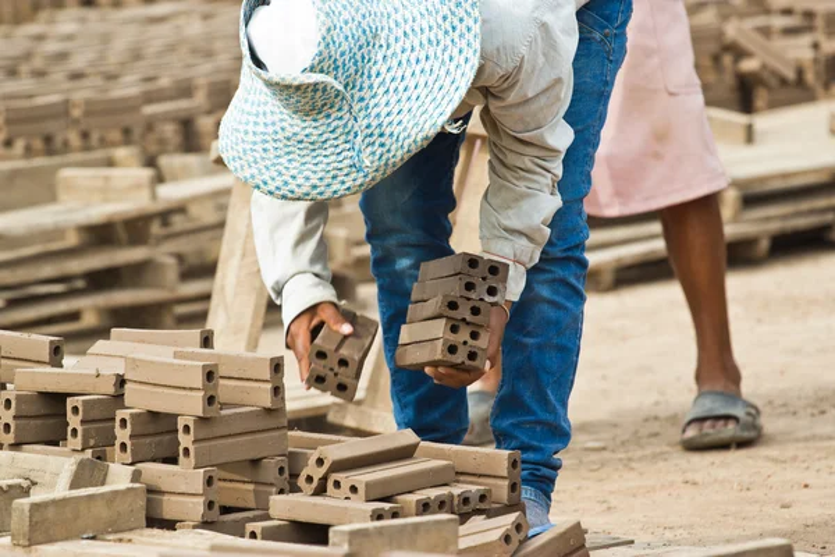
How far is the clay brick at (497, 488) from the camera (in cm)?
629.3
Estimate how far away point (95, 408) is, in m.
6.555
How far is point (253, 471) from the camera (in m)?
6.383
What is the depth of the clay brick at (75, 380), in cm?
669.1
